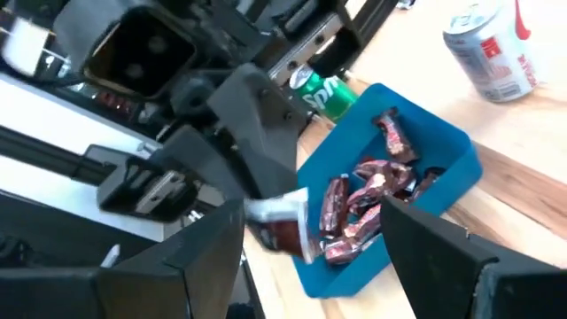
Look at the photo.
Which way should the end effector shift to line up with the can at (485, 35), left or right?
right
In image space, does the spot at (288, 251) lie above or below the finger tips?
below
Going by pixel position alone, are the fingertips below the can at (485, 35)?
yes
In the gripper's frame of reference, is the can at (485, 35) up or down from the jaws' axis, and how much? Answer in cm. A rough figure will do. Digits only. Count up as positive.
7
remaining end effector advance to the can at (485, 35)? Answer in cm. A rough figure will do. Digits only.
19
